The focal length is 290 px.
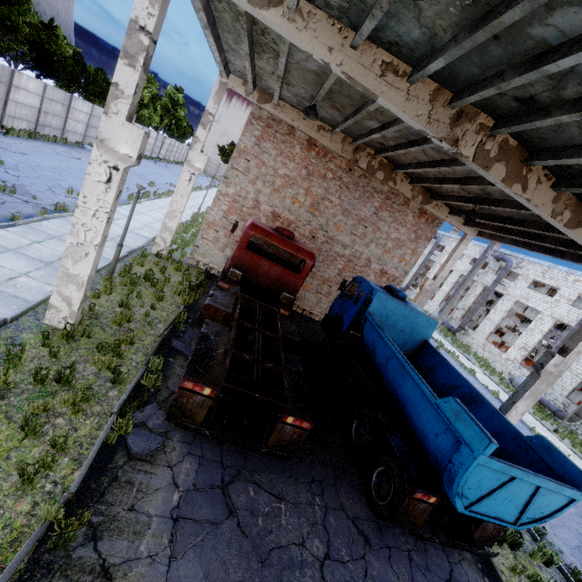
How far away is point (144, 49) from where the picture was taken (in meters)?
5.14

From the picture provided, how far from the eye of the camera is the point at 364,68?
18.2 ft

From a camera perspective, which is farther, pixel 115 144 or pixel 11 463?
pixel 115 144

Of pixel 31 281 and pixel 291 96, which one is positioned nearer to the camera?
pixel 31 281

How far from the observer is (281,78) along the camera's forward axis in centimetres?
850

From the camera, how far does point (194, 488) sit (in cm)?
514

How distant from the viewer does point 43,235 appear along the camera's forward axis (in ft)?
33.0

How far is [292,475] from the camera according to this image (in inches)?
252

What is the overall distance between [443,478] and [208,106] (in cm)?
1378

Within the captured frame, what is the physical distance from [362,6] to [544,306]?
3267cm

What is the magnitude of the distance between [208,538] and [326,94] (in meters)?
11.1

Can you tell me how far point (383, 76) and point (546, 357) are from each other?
9.01 meters

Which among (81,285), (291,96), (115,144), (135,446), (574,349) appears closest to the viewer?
(135,446)

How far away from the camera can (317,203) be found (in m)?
13.9

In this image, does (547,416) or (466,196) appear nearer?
(466,196)

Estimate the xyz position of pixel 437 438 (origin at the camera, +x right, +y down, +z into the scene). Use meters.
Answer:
(2.98, 3.00, 5.90)

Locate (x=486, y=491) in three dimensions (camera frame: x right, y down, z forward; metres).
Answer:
(3.56, 3.66, 5.30)

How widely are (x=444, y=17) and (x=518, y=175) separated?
398 centimetres

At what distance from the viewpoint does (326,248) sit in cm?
1473

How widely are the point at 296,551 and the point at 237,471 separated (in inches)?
65.0

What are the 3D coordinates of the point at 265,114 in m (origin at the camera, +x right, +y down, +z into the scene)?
(-1.06, -7.53, 12.38)

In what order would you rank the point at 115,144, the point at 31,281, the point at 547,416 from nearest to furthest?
the point at 115,144 < the point at 31,281 < the point at 547,416

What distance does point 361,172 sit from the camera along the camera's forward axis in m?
13.6
